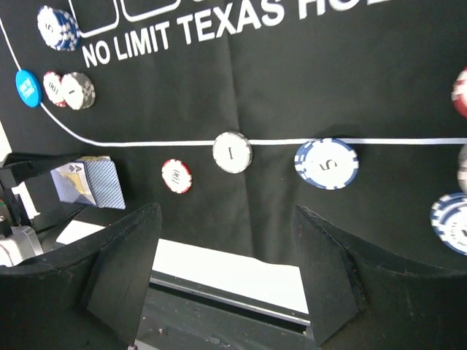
Would you mind estimating how wide the blue-and-white chip near (x=326, y=163) is? Roughly is fine.
Answer:
About 0.05 metres across.
Please identify which of the white chip near (x=232, y=152) and the smooth blue button disc is nearest the camera.
Answer:
The white chip, it seems.
Next: the blue-and-white chip near (x=326, y=163) or the red chip near (x=176, y=176), which is closer to the camera?
Answer:
The blue-and-white chip is closest.
